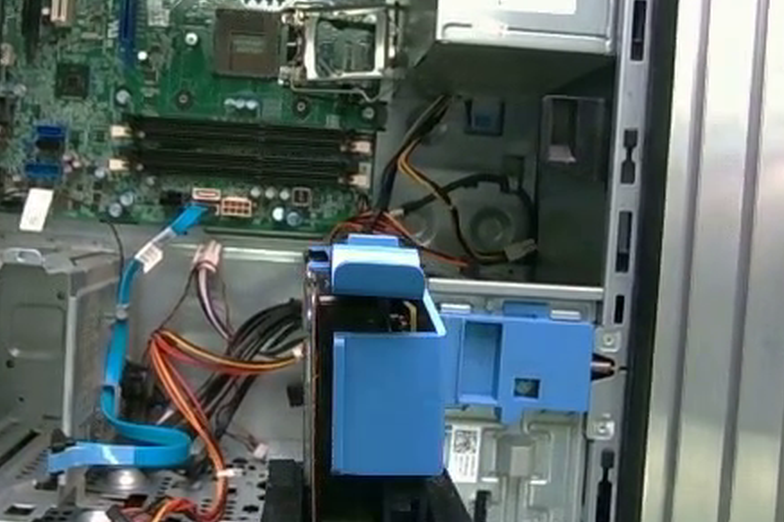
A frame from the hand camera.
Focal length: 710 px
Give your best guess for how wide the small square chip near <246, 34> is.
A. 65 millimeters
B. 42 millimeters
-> B
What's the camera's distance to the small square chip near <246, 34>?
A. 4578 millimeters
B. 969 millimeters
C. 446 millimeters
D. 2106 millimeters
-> C
